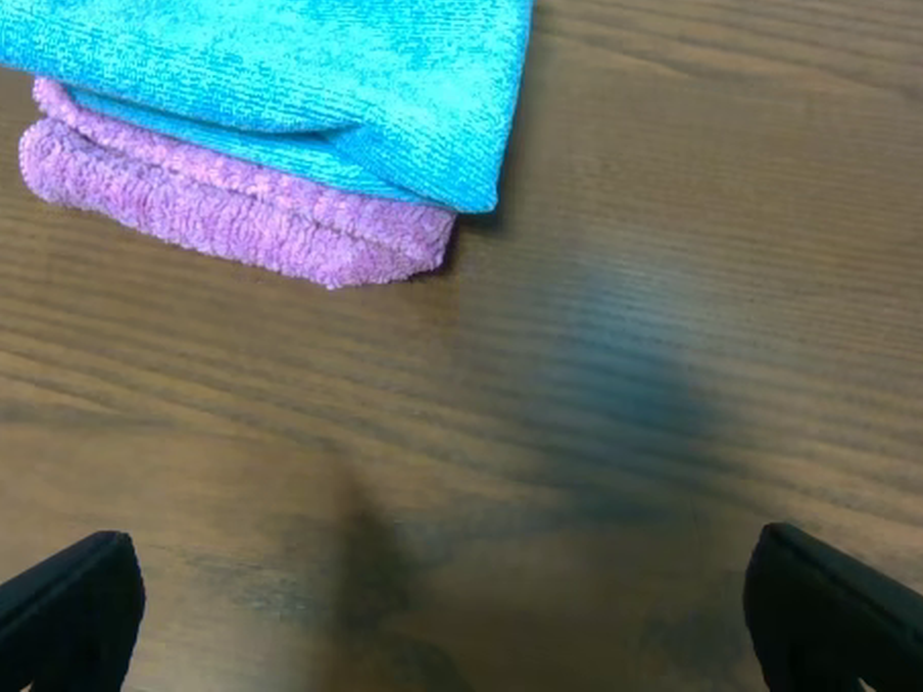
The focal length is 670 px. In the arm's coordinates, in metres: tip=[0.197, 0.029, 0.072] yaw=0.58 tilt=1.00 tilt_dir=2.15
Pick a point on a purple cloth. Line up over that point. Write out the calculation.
Purple cloth: pixel (219, 205)
Spot straight below the gripper: (424, 630)
Offset right in the image: about -0.068 m
Offset up in the image: about 0.124 m
Image right, in the arm's axes = (cos(yaw), sin(yaw)) = (cos(0.58), sin(0.58)) = (0.836, 0.548)
Image up, in the arm's axes = (-sin(yaw), cos(yaw)) = (-0.548, 0.836)
Move = offset right * image right + offset up * image up = -0.068 * (0.836, 0.548) + 0.124 * (-0.548, 0.836) = (-0.125, 0.066) m
New position = tip + move = (0.197, 0.029) + (-0.125, 0.066) = (0.072, 0.095) m
Length of the move = sqrt((-0.125)^2 + 0.066^2) = 0.141 m
Lined up before the move (within 0.02 m)? 0.141 >= 0.02, so no
